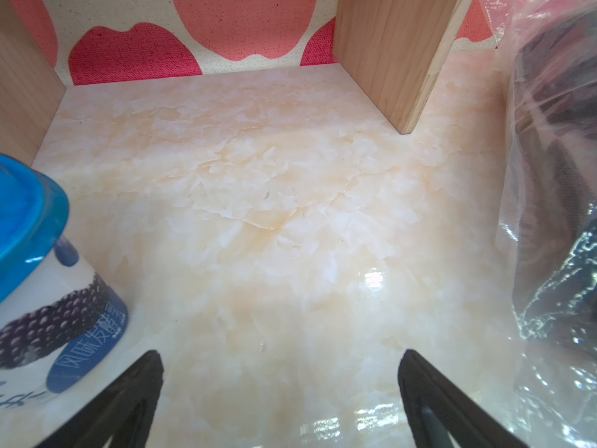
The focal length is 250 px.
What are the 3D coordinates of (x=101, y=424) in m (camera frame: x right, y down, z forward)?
(-0.050, 0.047, 0.061)

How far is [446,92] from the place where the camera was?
322mm

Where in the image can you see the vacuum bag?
(568,271)

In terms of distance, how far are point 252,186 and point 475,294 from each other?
18.1 cm

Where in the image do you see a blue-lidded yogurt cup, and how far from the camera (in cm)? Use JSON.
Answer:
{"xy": [6, 271], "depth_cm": 7.6}

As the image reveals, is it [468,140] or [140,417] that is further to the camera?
[468,140]

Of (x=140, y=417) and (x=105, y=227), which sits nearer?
(x=140, y=417)

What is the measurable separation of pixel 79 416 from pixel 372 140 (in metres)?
0.271

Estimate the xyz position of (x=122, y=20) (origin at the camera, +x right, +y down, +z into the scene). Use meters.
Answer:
(-0.221, -0.239, 0.296)

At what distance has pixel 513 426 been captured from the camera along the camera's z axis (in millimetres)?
135

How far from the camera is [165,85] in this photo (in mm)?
307

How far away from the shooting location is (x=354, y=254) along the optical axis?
18.7cm

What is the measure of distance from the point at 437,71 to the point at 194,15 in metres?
0.297

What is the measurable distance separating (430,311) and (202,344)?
143 millimetres

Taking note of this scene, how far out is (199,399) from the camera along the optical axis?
0.133 meters

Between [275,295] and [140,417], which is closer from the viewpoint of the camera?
[140,417]

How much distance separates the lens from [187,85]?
1.014 ft

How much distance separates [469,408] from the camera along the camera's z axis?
0.070m

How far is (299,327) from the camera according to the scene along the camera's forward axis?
0.156 m
